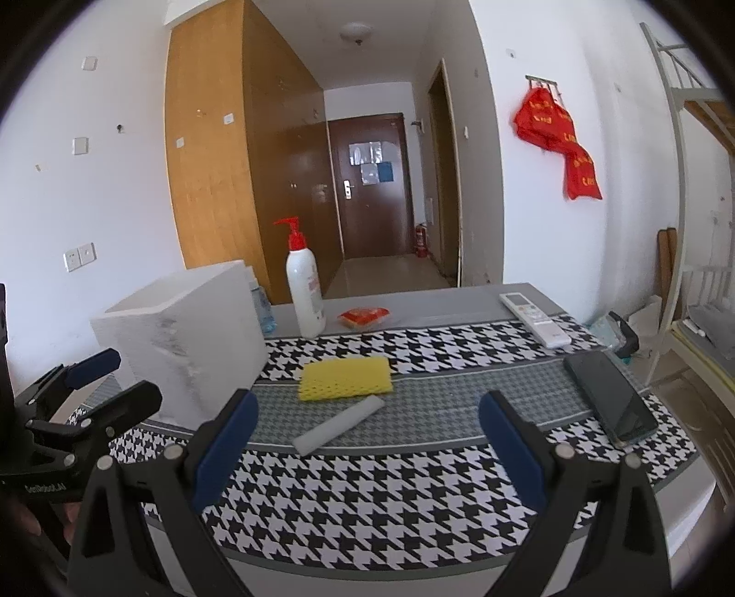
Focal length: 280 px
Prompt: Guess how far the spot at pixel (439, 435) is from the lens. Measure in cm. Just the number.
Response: 25.3

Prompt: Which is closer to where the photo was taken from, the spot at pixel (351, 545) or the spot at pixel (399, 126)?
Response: spot at pixel (351, 545)

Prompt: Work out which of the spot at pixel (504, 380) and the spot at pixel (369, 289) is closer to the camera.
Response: spot at pixel (504, 380)

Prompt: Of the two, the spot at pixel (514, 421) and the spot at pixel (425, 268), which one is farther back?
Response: spot at pixel (425, 268)

